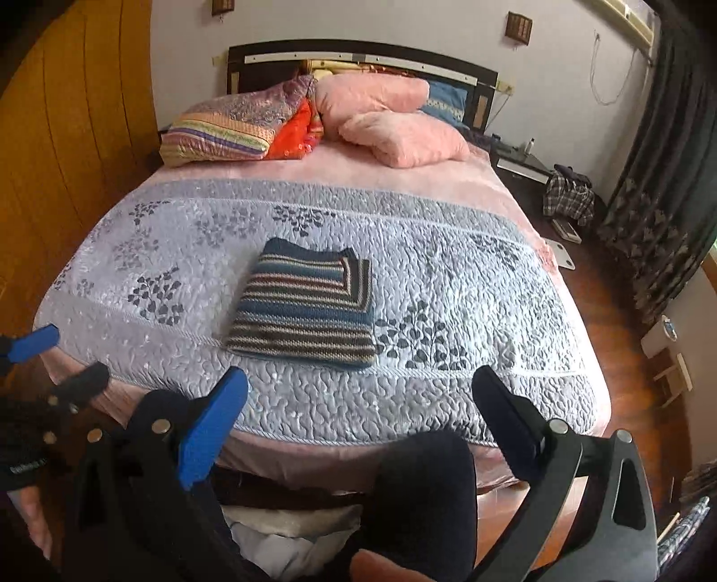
Question: Find the distance between the surface at (477, 120) and the camera. In cm, please. Answer in JSON.
Answer: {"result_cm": 160.7}

Question: Find the distance between the surface at (487, 87) and the camera. In cm, please. Answer in JSON.
Answer: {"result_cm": 141.5}

Question: Find the distance between the surface at (468, 245) and the camera. In cm, please. Answer in JSON.
Answer: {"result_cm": 75.7}

Question: Find the distance between the surface at (454, 365) and the camera. In cm, please. Answer in JSON.
Answer: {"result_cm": 49.6}

Question: Find the distance between the surface at (461, 112) and the camera. In cm, please. Answer in JSON.
Answer: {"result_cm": 151.4}

